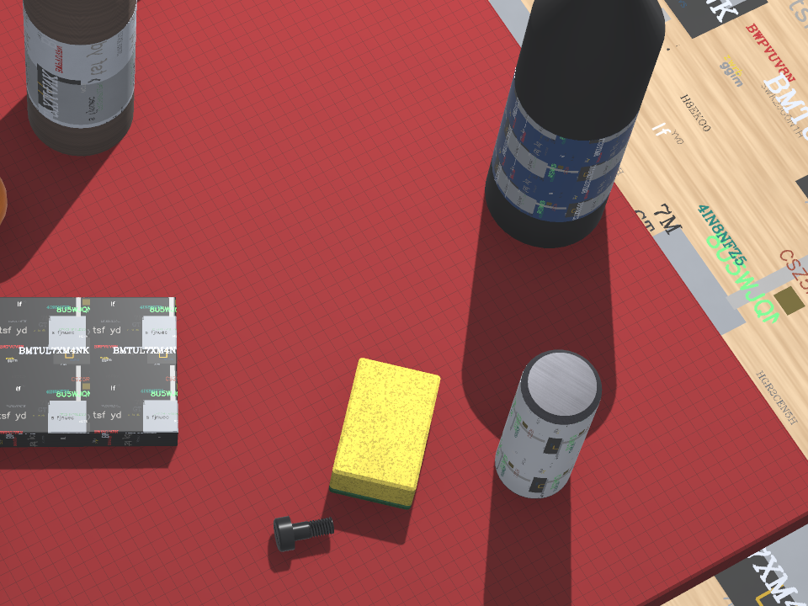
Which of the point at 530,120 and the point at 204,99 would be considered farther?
the point at 204,99

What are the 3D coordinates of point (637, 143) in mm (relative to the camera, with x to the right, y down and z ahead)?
(232, -159, 2698)

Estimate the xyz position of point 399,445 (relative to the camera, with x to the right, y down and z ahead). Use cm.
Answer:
(-0.3, 9.6, 182.2)

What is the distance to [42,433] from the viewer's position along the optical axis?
5.949 feet

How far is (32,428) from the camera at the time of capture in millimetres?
1813

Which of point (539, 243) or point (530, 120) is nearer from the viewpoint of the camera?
point (530, 120)

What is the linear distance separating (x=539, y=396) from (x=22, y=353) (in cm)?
35.9

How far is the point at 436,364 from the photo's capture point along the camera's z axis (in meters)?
1.892

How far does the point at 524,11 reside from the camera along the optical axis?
2.754m

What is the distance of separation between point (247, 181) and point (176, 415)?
0.665ft

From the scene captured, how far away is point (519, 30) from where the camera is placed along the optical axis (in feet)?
9.000

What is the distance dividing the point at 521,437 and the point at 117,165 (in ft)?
1.222

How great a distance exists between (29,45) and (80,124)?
0.079 meters

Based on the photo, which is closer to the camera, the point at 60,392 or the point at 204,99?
the point at 60,392

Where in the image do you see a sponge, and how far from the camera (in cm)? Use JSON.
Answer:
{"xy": [385, 433], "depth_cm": 182.5}

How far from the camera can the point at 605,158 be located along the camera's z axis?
1838 millimetres

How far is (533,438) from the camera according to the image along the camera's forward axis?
5.799 ft

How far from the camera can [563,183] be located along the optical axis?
6.093 ft

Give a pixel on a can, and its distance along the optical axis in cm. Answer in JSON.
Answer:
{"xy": [547, 423], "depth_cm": 174.1}
